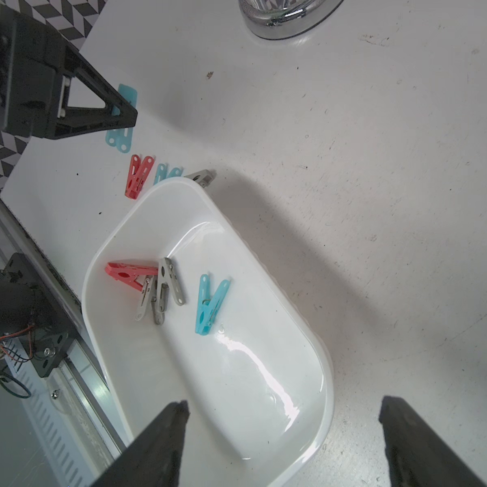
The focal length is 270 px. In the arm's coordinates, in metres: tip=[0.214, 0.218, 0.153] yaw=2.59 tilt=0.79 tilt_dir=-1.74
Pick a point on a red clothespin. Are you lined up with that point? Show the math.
Red clothespin: at (126, 272)
Spot straight below the gripper: (328, 361)
Gap right in the picture ≈ -0.204 m
Gap up in the picture ≈ 0.076 m
Picture right, in the arm's axes = (cos(yaw), sin(yaw)) = (cos(2.59), sin(2.59)) = (-0.852, 0.524)
Picture up, in the arm's axes = (-sin(yaw), cos(yaw)) = (-0.524, -0.852)
Move = gap right × picture right + gap up × picture up = -0.204 × (-0.852, 0.524) + 0.076 × (-0.524, -0.852) = (0.134, -0.172) m
Target = tip + move = (0.214, 0.218) + (0.134, -0.172) = (0.348, 0.046) m
Length of the move = √(0.134² + (-0.172)²) = 0.218 m
Lined up (within 0.02 m)? 0.218 ≥ 0.02, so no
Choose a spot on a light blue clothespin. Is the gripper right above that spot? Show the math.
Light blue clothespin: at (207, 305)
Spot straight below the gripper: (328, 361)
Gap right in the picture ≈ -0.116 m
Gap up in the picture ≈ 0.045 m
Picture right, in the arm's axes = (cos(yaw), sin(yaw)) = (cos(2.59), sin(2.59)) = (-0.852, 0.524)
Picture up, in the arm's axes = (-sin(yaw), cos(yaw)) = (-0.524, -0.852)
Move = gap right × picture right + gap up × picture up = -0.116 × (-0.852, 0.524) + 0.045 × (-0.524, -0.852) = (0.075, -0.099) m
Target = tip + move = (0.214, 0.218) + (0.075, -0.099) = (0.289, 0.119) m
Length of the move = √(0.075² + (-0.099)²) = 0.124 m
Lined up (within 0.02 m)? 0.124 ≥ 0.02, so no
